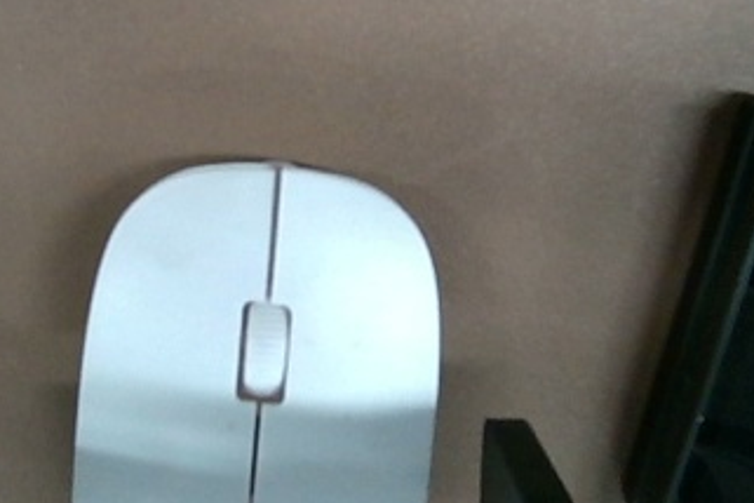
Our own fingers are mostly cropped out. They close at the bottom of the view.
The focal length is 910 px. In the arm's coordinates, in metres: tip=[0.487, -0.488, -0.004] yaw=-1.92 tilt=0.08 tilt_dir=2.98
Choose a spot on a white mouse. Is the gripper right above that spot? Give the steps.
White mouse: pixel (257, 436)
Spot straight below the gripper: (229, 481)
Offset right in the image ≈ 0.006 m
Offset up in the image ≈ 0.021 m
Image right, in the arm's axes = (cos(yaw), sin(yaw)) = (cos(-1.92), sin(-1.92)) = (-0.342, -0.940)
Image up, in the arm's axes = (-sin(yaw), cos(yaw)) = (0.940, -0.342)
Move = offset right × image right + offset up × image up = 0.006 × (-0.342, -0.940) + 0.021 × (0.940, -0.342) = (0.018, -0.013) m
New position = tip + move = (0.487, -0.488) + (0.018, -0.013) = (0.505, -0.501) m
Distance to move = √(0.018² + (-0.013)²) = 0.022 m
Lined up (within 0.02 m)? 0.022 ≥ 0.02, so no
